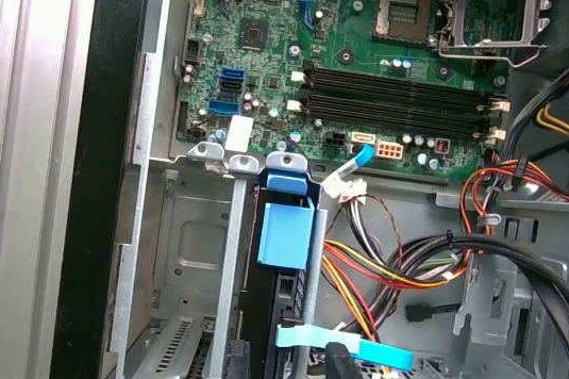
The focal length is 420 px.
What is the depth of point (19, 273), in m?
0.335
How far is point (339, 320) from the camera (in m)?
0.336
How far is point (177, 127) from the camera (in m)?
0.313
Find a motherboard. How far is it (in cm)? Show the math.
Position in the image: (314, 33)
Edge pixels: (189, 21), (507, 62)
Apparent size = √((507 - 189)² + (62 - 21)²) = 321 px
Physical size ≈ 24.0 cm
Depth = focal length × physical size / apparent size = 420 × 24.0 / 321 = 31.4 cm
